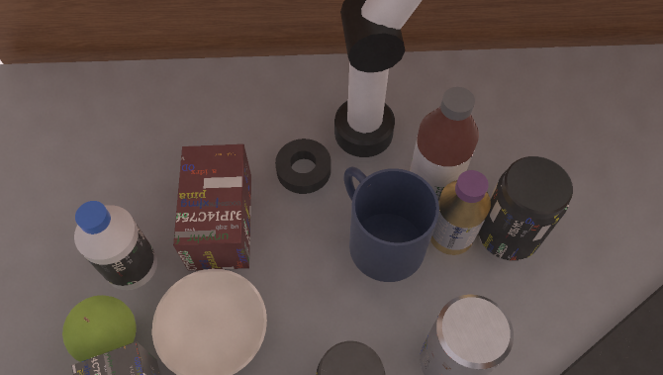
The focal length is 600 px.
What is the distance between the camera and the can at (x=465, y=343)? 51.2 centimetres.
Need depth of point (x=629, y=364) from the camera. 61.3 centimetres.
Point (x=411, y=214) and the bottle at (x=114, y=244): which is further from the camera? Point (x=411, y=214).
